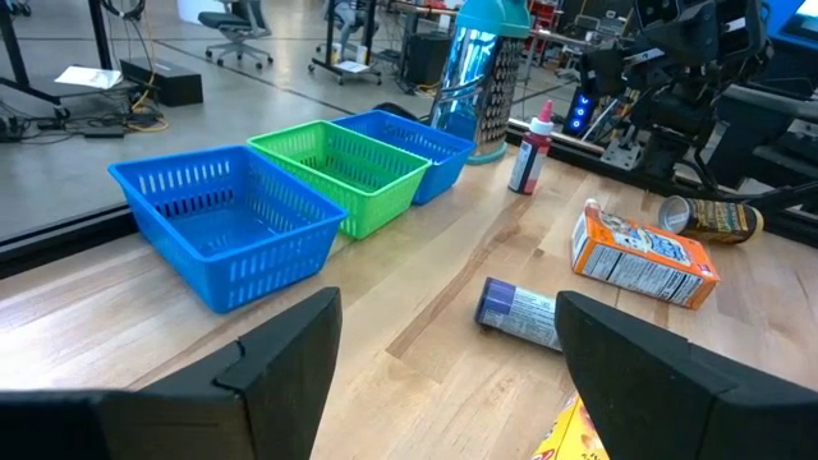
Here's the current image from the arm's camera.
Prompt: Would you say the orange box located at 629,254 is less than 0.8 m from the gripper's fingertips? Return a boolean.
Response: true

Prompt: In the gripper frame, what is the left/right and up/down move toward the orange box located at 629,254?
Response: right by 0.214 m, down by 0.112 m

